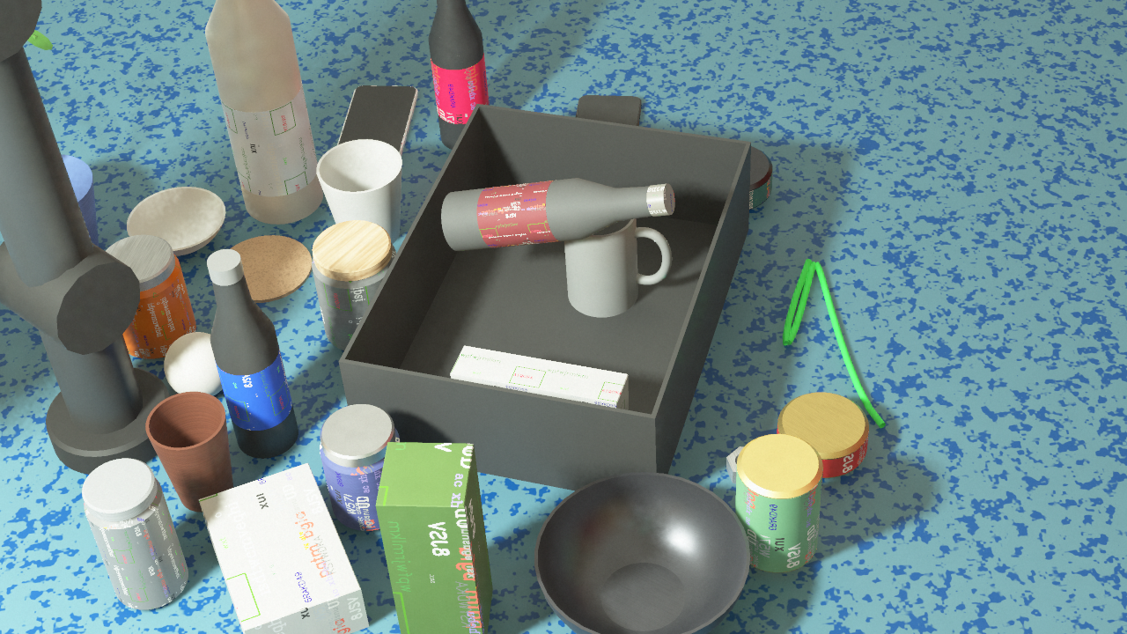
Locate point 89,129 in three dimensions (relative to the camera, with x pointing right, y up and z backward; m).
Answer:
(-0.564, 0.223, -2.082)

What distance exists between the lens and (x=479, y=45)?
1.93m

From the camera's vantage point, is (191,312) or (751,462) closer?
(751,462)

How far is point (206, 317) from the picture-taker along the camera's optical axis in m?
1.84

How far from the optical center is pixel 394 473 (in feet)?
4.61

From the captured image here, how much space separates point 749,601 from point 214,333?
540 millimetres

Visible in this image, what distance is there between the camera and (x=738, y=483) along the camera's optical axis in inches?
59.52

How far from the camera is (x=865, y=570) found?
155.4 centimetres

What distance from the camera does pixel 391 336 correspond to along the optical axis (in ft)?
5.65

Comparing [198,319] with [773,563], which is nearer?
[773,563]

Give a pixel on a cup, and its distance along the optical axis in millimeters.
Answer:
(364,174), 1908 millimeters

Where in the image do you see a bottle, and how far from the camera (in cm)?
[545, 211], 168.6 cm

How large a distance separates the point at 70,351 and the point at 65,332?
5.8 cm

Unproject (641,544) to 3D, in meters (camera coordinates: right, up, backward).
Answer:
(0.070, -0.205, -1.577)

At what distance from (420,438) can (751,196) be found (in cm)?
48.5

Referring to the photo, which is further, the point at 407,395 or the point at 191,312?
the point at 191,312

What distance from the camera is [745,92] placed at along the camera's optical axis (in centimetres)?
206.6

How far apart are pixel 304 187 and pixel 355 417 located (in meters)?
0.42

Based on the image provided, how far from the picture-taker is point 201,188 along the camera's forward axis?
194.4 cm
